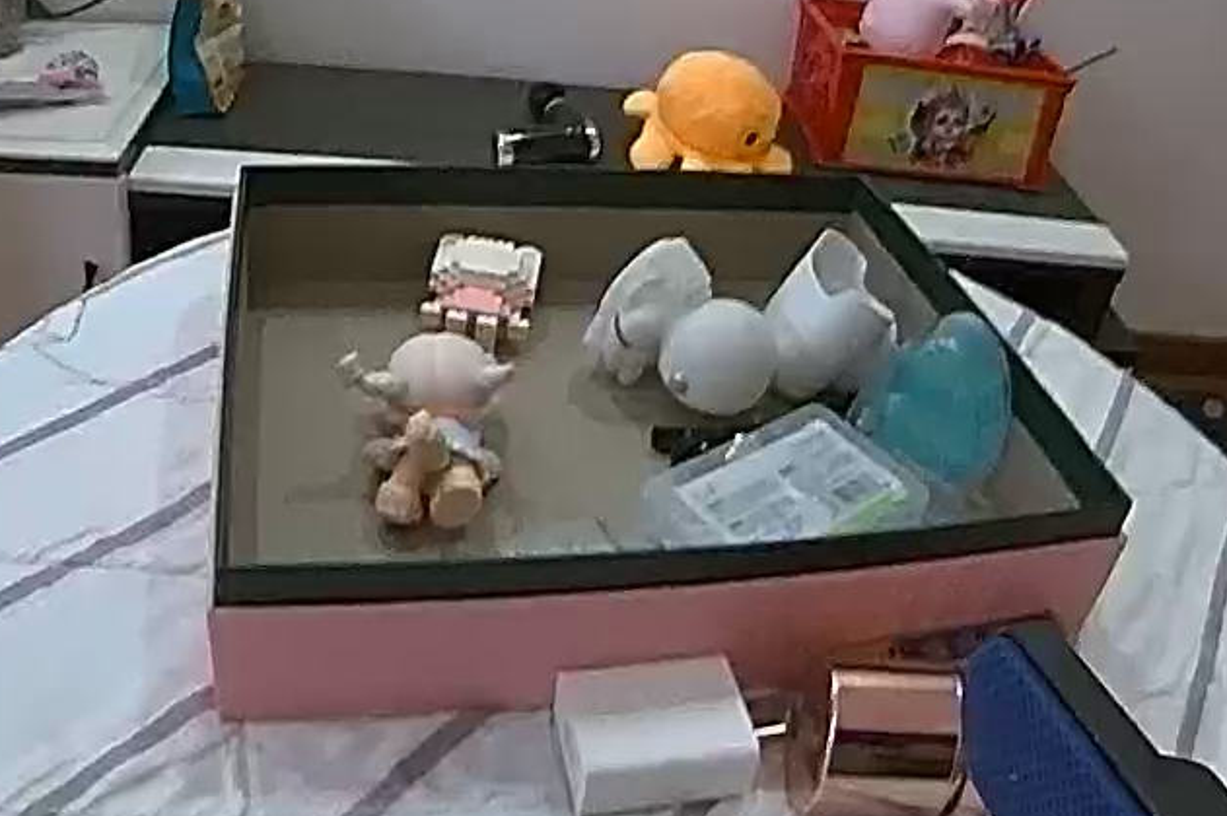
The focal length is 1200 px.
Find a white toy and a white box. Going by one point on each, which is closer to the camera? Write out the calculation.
White toy: at (662, 284), depth ≈ 44.3 cm
White box: at (662, 731), depth ≈ 30.3 cm
Compare the depths: 30.3 < 44.3
Answer: white box
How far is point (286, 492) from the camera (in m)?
0.400
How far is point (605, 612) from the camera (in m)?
0.314
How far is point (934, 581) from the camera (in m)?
0.329
